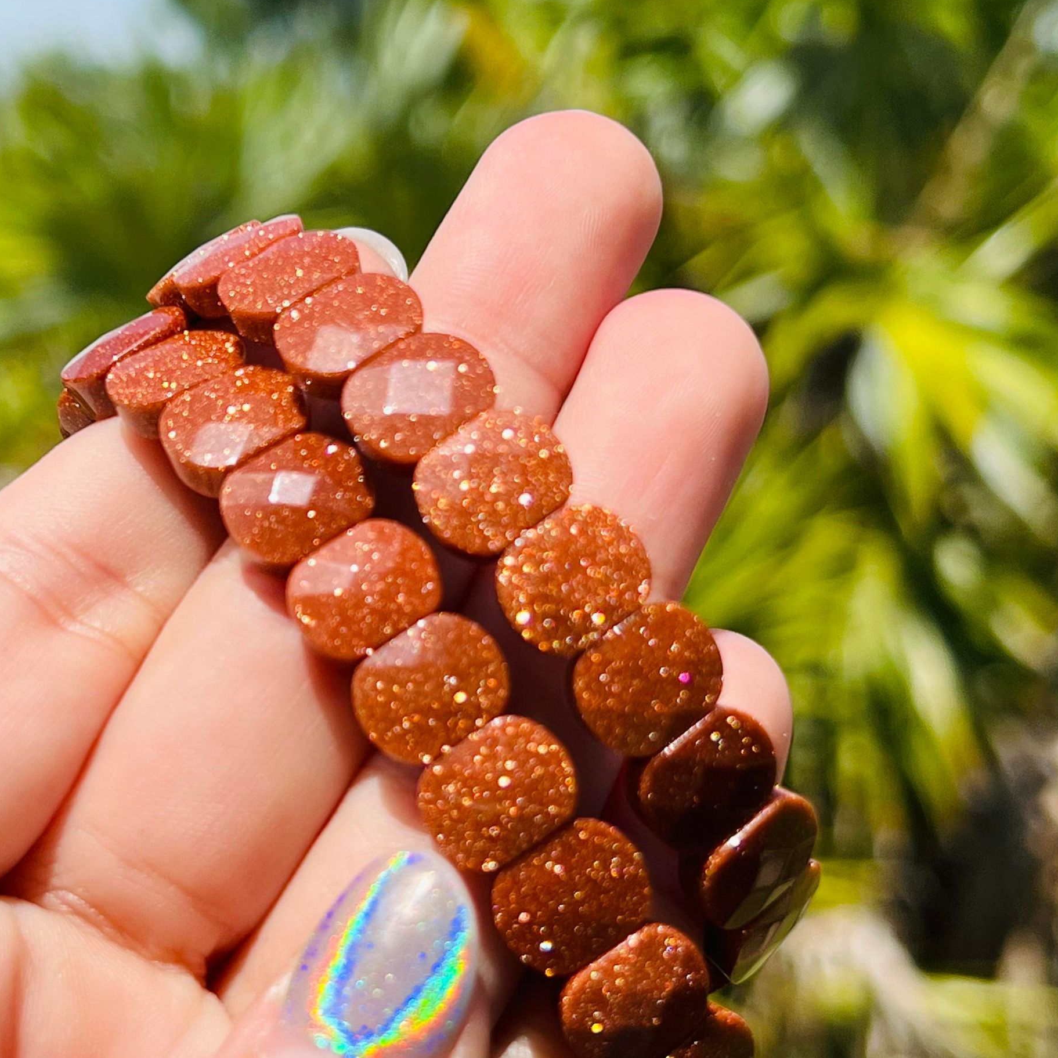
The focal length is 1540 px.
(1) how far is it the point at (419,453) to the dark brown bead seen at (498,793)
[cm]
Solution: 2.9
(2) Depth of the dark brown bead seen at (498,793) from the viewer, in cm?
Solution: 12.3
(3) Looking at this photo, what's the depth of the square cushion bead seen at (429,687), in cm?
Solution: 12.5
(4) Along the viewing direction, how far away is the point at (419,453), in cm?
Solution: 13.0
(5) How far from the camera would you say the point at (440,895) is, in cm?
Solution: 11.9
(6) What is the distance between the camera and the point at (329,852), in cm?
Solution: 13.0
